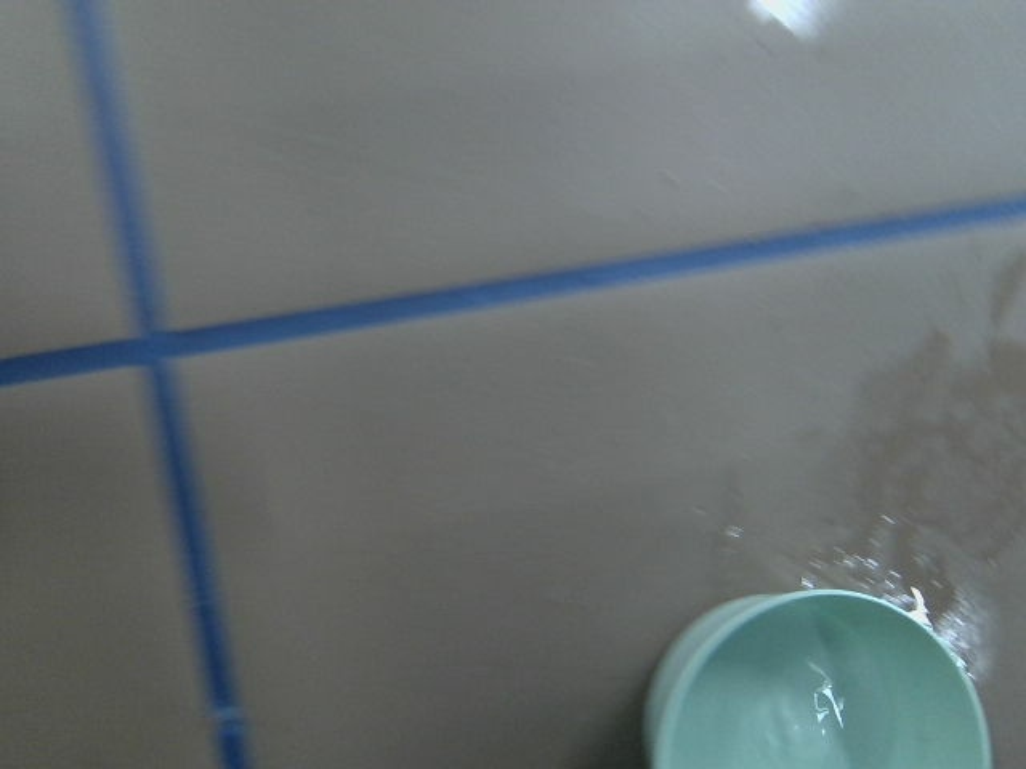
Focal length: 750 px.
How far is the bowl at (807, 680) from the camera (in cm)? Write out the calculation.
Real size ≈ 12.0 cm
Opposite edges: (654, 679), (967, 679)
Size in pixels = 967 - 654 = 313 px
Distance = focal length × real size / size in pixels = 750 × 12.0 / 313 = 28.8 cm
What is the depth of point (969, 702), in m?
0.286
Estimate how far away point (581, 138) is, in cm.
31.1
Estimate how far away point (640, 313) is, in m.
0.309
